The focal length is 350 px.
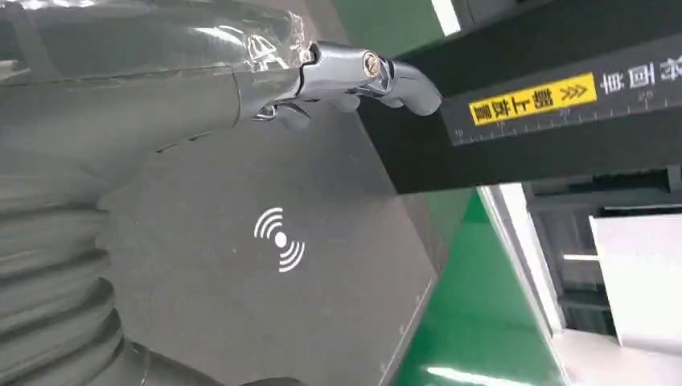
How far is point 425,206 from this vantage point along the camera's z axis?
0.487m

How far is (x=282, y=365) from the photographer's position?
28.3 cm

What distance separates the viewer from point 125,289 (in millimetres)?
200

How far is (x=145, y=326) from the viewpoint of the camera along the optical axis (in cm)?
20.8

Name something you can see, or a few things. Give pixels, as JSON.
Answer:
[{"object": "black upright post", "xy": [547, 112]}]
